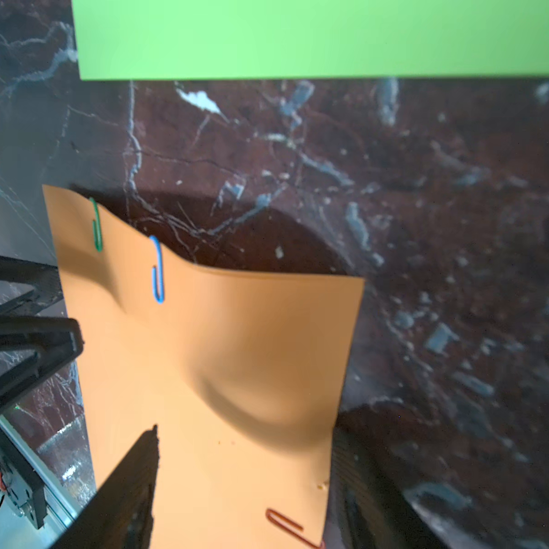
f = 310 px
Between the red paperclip at x=271, y=513 and the blue paperclip at x=158, y=267, the closer to the fingers is the red paperclip.
The lateral offset of the lime green document from the gripper fingertips is 3.3 cm to the left.
Relative to where the jaws point in the wrist view, the orange sheet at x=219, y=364 is 1.1 cm up.
The TCP, moving up or down in the tool frame to center on the lime green document, needs to go 10.5 cm up.
Along the gripper's pointing direction, the lime green document lies ahead of the fingertips by 5.1 cm.
The left-right offset of the orange sheet with respect to the end effector is 0.9 cm to the left.
